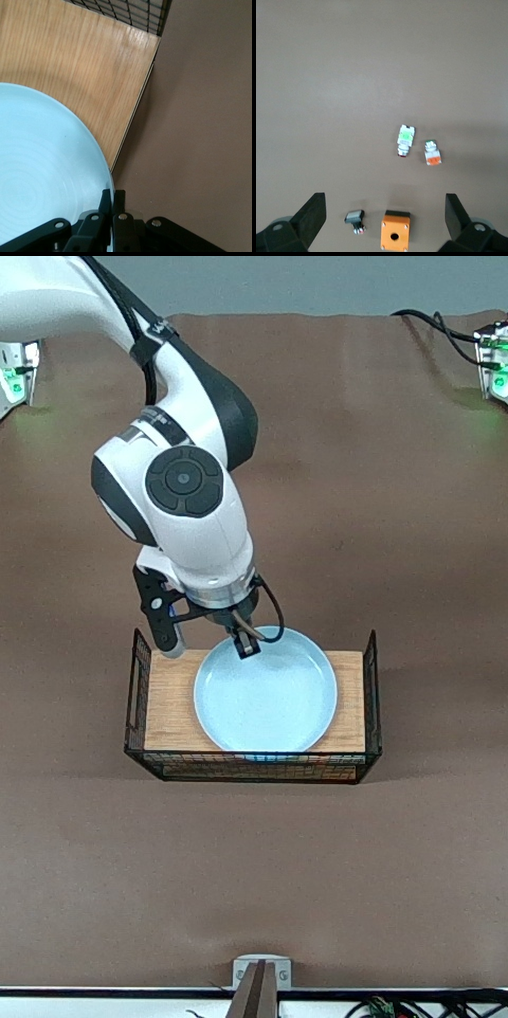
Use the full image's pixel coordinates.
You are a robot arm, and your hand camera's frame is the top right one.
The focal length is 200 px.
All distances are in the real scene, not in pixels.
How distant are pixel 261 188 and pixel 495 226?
698 millimetres

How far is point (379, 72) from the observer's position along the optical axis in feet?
1.823

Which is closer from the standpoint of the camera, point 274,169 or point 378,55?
point 378,55

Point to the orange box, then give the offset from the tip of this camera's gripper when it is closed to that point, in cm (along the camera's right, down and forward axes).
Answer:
(395,237), offset (3.2, 22.8, 36.1)

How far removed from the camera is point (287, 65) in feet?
1.980

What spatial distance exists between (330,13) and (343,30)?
0.061m

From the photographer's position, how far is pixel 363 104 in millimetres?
570

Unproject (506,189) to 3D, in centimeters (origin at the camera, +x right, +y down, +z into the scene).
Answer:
(33.4, 17.1, 51.5)

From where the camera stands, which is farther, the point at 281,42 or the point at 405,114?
the point at 281,42

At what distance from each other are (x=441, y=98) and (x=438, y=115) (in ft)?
0.153

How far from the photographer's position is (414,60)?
0.536 m

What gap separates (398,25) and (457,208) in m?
0.521

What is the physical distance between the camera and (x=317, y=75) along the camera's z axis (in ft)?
1.932

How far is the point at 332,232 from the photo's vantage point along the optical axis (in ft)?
2.028

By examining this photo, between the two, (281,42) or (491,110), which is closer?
(491,110)

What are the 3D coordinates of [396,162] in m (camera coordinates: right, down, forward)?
(0.041, 0.102, 0.566)

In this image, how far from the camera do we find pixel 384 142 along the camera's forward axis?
568 millimetres

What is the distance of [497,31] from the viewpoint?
49.1 centimetres
